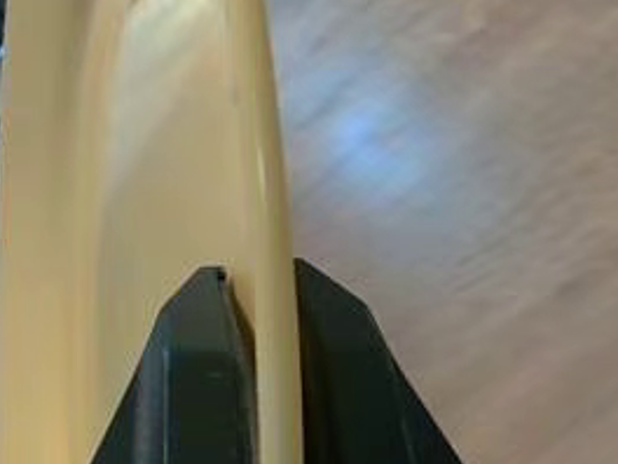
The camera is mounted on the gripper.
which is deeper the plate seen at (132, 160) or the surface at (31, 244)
The surface at (31, 244) sits farther back.

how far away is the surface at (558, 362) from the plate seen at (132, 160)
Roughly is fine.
It's about 114 millimetres.

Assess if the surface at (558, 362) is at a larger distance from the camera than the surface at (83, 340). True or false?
true

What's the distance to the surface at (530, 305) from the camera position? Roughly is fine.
248 millimetres.

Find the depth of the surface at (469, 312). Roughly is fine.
Estimated at 259 millimetres.

